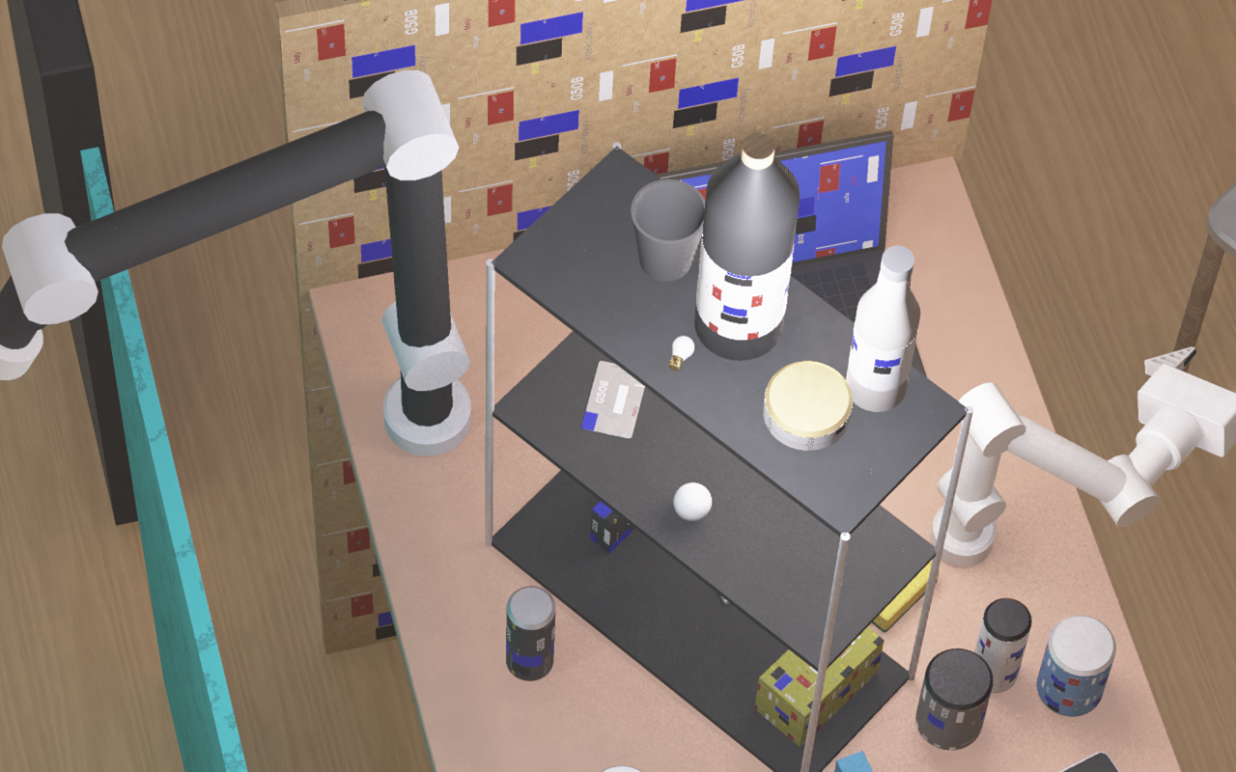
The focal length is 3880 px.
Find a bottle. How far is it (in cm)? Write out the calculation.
Position in the image: (884, 335)
Edge pixels: (855, 323), (916, 333)
Apparent size = sqrt((916 - 855)^2 + (333 - 323)^2) = 62 px
Real size: about 5.9 cm
Depth = focal length * real size / apparent size = 3880 * 5.9 / 62 = 369.2 cm
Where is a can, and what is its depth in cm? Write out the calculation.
Position in the image: (954, 699)
Edge pixels: (921, 691), (986, 707)
Apparent size = sqrt((986 - 921)^2 + (707 - 691)^2) = 67 px
Real size: about 7.1 cm
Depth = focal length * real size / apparent size = 3880 * 7.1 / 67 = 411.2 cm
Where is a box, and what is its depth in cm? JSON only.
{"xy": [798, 684], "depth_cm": 419.4}
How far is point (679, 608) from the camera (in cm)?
432.5
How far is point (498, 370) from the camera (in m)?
4.49
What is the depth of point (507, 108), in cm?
431.9
